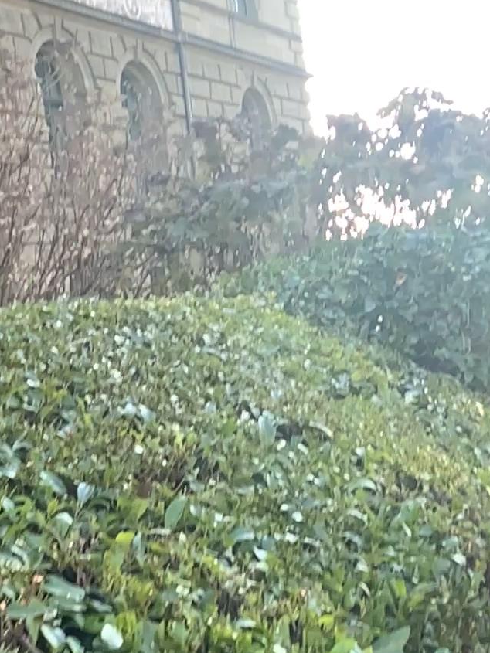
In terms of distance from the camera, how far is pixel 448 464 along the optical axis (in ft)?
10.6

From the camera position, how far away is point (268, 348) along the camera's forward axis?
12.0 ft

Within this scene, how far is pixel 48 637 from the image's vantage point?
1.77m

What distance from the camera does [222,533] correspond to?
233 centimetres

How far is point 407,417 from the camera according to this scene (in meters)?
3.45

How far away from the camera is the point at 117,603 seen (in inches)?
76.7

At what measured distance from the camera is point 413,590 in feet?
7.94

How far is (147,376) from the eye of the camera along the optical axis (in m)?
3.18

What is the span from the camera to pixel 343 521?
256 centimetres
